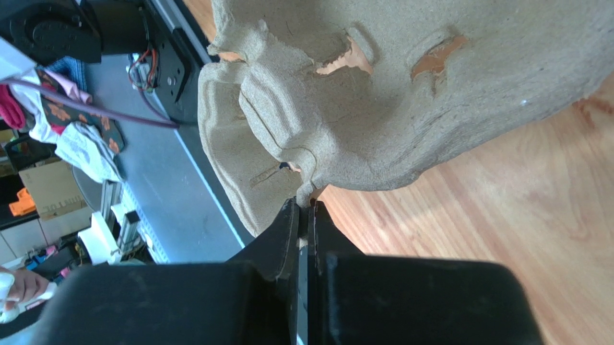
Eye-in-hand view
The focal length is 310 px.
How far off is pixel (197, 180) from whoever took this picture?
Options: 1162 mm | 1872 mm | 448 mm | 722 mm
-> 448 mm
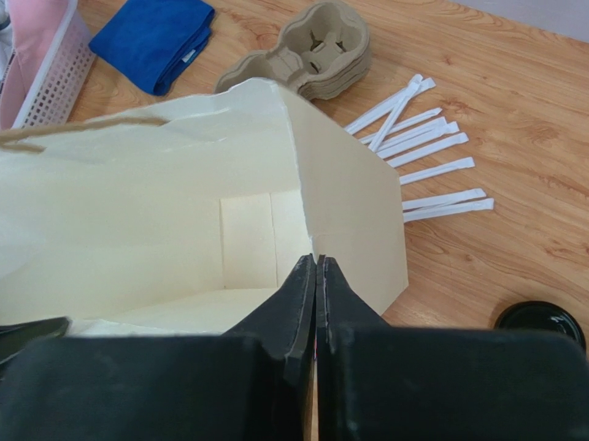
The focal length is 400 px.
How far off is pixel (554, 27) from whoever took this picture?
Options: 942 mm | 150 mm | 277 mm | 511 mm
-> 511 mm
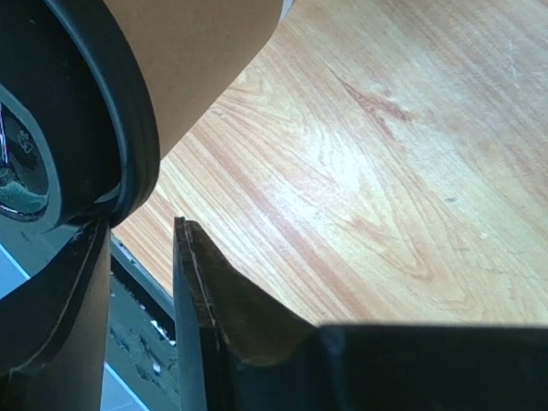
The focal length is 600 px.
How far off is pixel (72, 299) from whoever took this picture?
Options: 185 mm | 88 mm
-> 88 mm
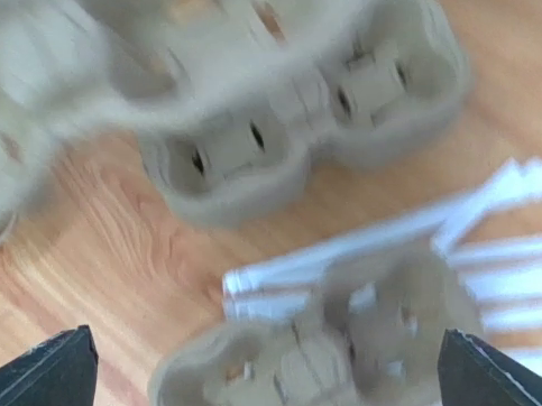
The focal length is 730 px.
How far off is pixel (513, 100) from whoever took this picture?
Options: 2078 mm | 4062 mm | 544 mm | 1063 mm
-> 544 mm
